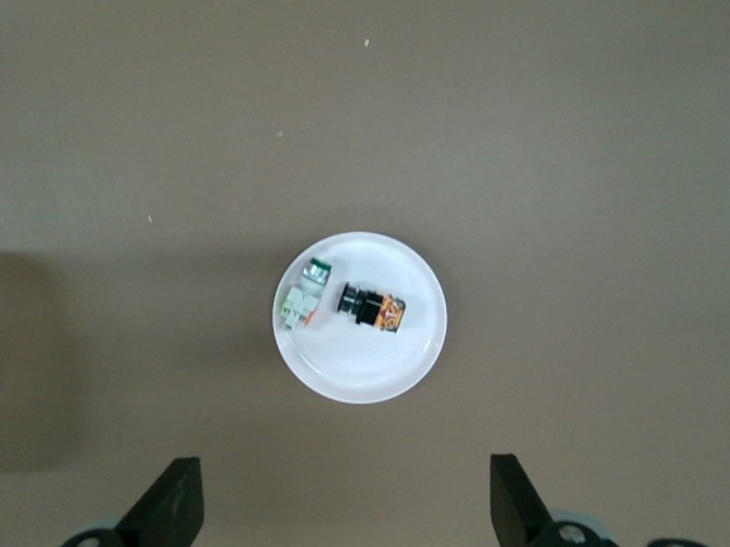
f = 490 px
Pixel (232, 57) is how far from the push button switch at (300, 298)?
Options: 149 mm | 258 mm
258 mm
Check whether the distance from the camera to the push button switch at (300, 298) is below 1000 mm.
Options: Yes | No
Yes
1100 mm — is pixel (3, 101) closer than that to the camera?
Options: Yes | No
Yes
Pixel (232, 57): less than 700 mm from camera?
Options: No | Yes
Yes
